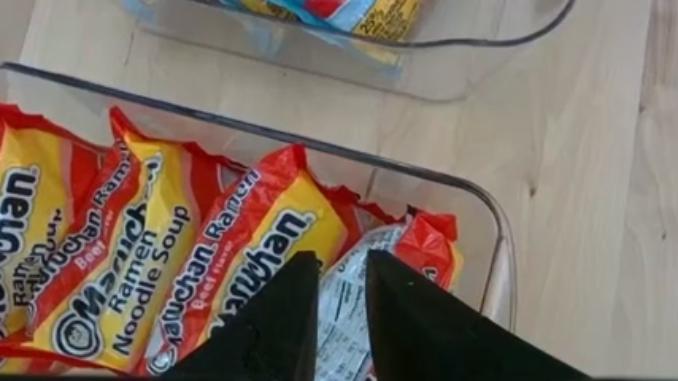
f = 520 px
What left-right shift would put the TCP in line with the red packets located at (143, 262), in centimetres? Format: JSON Use signs: + is right.
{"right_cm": -7.4}
Range to the red packets located at (143, 262), in centimetres? Format: JSON
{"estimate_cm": 22.2}
